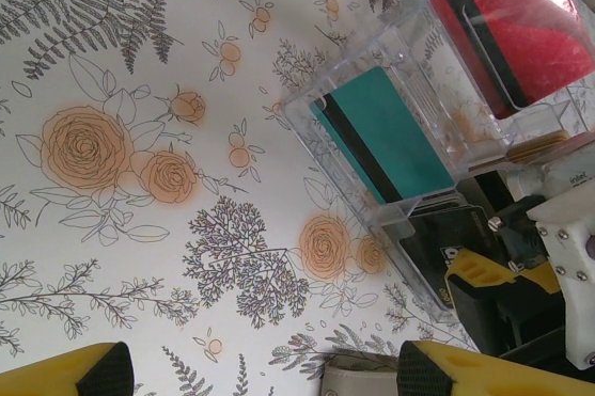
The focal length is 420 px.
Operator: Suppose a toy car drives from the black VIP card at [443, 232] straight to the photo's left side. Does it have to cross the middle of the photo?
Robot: Yes
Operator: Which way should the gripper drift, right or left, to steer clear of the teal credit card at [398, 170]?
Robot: Left
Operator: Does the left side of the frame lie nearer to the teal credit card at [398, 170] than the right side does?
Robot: No
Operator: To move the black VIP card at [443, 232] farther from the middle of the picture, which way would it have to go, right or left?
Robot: Right
